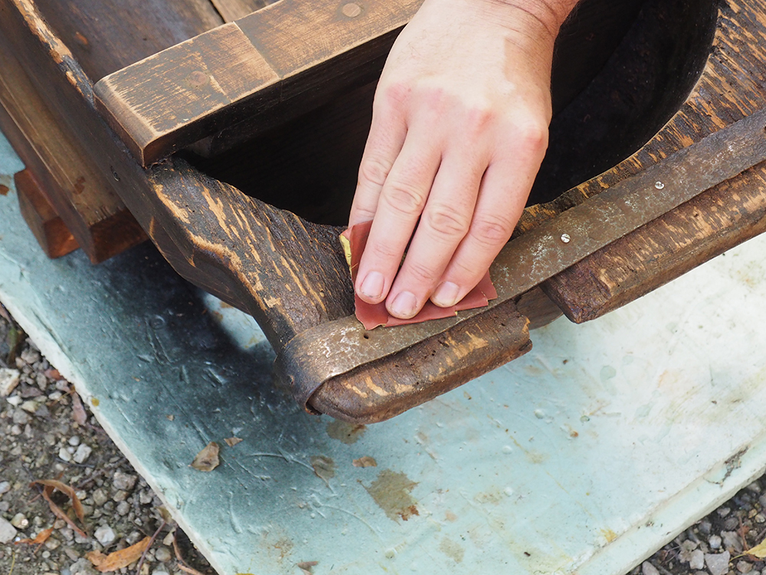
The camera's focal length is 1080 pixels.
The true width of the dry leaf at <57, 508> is 0.8 in.
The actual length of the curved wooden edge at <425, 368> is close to 4.0 in.
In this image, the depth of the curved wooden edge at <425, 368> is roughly 19.0 in.
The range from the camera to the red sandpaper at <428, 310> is 19.5 in.
